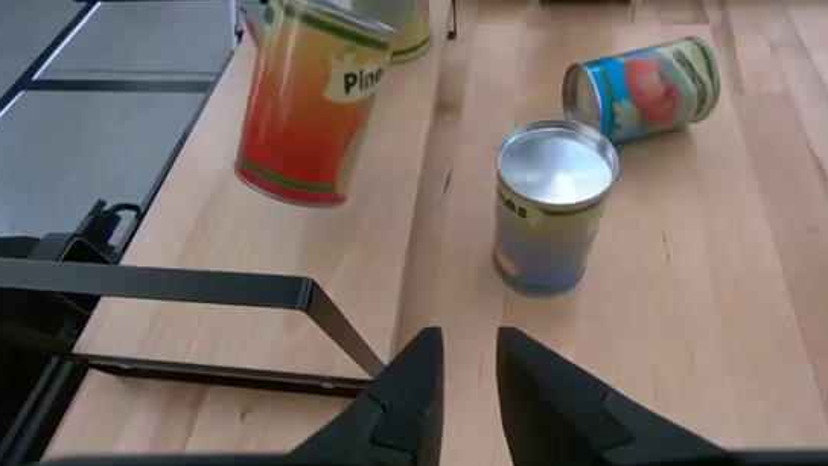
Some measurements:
<question>To bring the blue-labelled can at (556, 157) horizontally closer to the orange can at (326, 46), is moving it rightward in the image the wrong way?</question>
<answer>yes</answer>
<question>A person stands opposite the camera, facing it. Is 'reach right from the blue-labelled can at (556, 157)' the right advice for getting the orange can at (326, 46)?</question>
<answer>yes</answer>
<question>Reading the image from its top edge downward, does the blue-labelled can at (556, 157) come after the orange can at (326, 46)?</question>
<answer>yes</answer>
